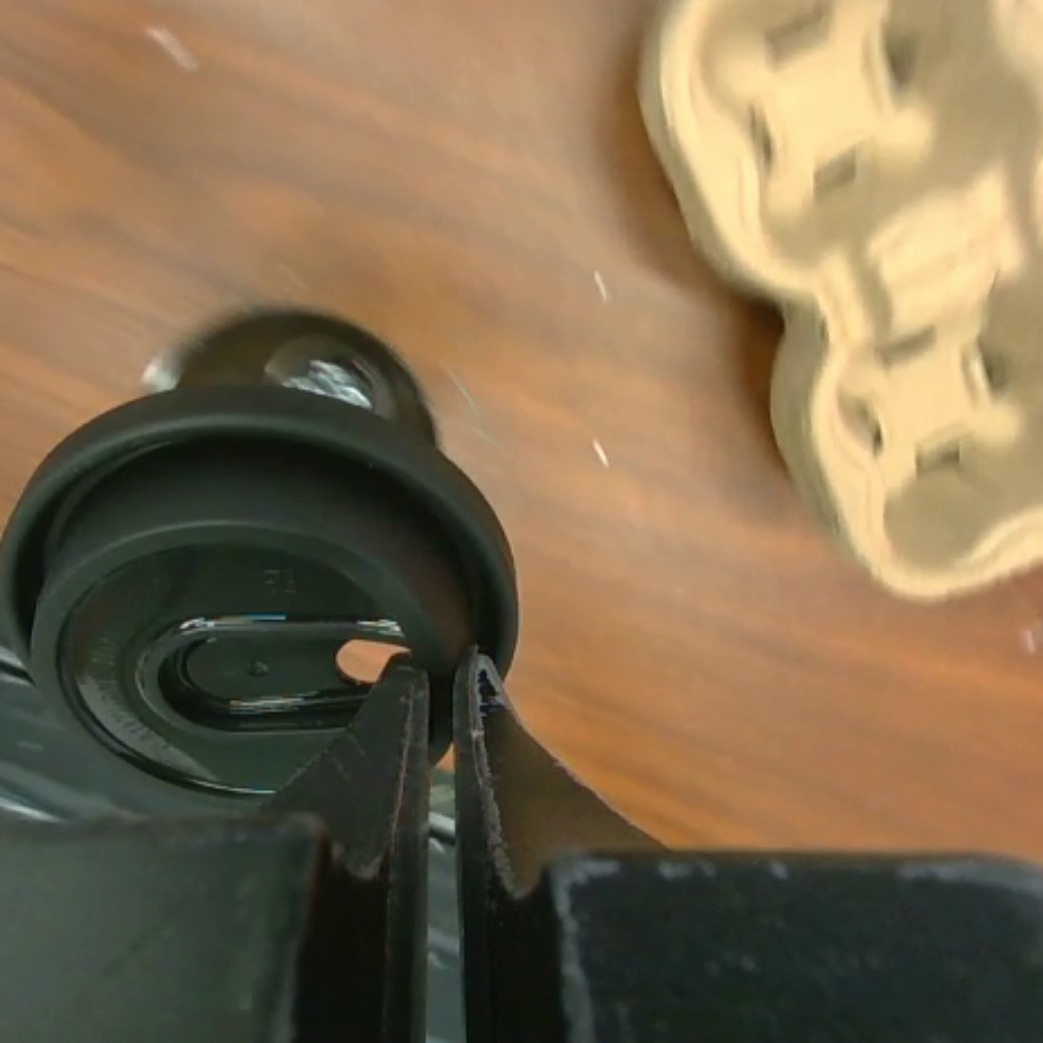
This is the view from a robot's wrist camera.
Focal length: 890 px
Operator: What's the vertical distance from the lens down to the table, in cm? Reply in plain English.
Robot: The lens's height over the table is 34.9 centimetres.
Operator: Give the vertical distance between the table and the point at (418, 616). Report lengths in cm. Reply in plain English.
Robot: Measured up from the table, the point at (418, 616) is at 22.8 centimetres.
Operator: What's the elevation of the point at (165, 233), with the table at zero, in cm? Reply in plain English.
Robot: Measured up from the table, the point at (165, 233) is at 0.0 centimetres.
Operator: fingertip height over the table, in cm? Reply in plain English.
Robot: To bring its tips level with the table, the hand must descend 21.5 centimetres.
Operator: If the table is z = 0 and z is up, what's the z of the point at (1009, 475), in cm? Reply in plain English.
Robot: Relative to the table, the height of the point at (1009, 475) is 5.2 centimetres.
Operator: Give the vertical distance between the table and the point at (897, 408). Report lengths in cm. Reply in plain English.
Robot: Relative to the table, the height of the point at (897, 408) is 3.5 centimetres.
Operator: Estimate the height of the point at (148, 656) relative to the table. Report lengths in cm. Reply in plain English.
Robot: Measured up from the table, the point at (148, 656) is at 22.2 centimetres.
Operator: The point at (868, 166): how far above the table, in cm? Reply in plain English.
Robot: The point at (868, 166) is 3.6 centimetres above the table.
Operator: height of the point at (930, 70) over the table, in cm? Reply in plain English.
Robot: Relative to the table, the height of the point at (930, 70) is 4.6 centimetres.
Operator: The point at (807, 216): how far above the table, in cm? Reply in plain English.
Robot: Measured up from the table, the point at (807, 216) is at 4.3 centimetres.
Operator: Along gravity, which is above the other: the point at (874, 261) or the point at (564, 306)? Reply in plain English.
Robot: Of the point at (874, 261) and the point at (564, 306), the point at (874, 261) is higher.
